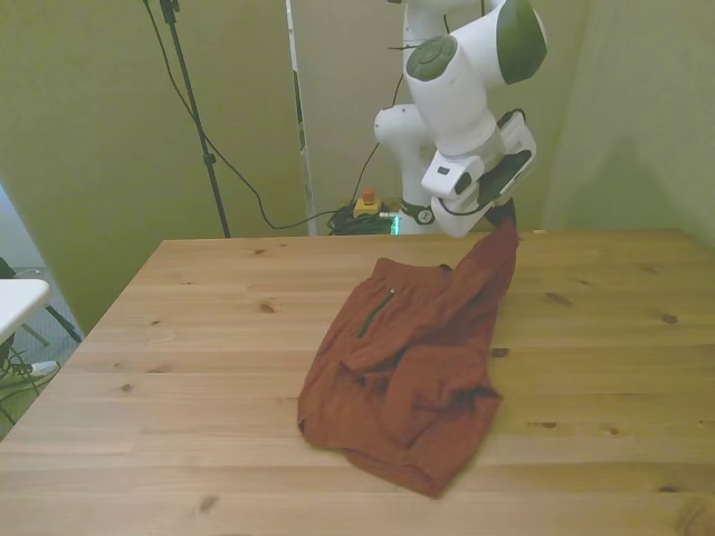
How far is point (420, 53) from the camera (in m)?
0.56
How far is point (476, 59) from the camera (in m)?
0.59
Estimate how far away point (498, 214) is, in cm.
72.2
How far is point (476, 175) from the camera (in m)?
0.62
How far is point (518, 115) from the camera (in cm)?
67.0
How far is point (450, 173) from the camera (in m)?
0.62
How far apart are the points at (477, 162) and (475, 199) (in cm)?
7.2
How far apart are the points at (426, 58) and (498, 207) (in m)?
0.27
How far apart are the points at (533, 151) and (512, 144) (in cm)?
5.6
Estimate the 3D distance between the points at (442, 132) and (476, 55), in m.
0.11
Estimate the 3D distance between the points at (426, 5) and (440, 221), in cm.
38.2
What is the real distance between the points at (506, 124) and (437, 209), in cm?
16.5
